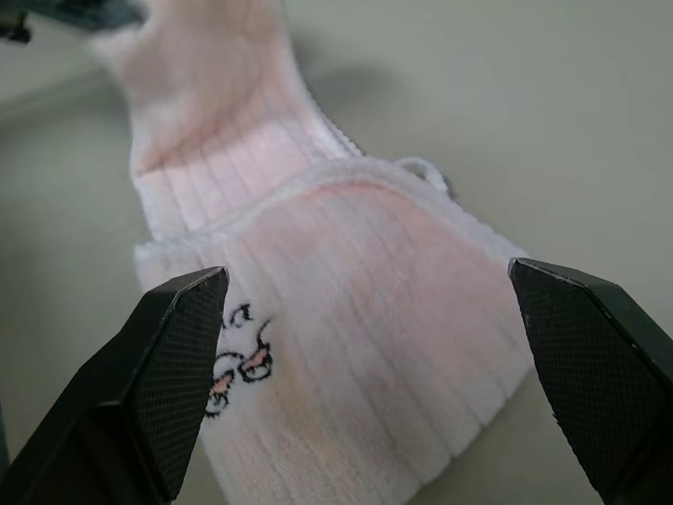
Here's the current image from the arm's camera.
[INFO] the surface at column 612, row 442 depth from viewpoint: 6.7 centimeters.
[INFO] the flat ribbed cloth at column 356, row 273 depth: 17.1 centimeters.
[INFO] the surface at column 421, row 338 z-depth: 15.4 centimeters.
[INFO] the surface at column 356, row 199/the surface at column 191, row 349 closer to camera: The surface at column 191, row 349.
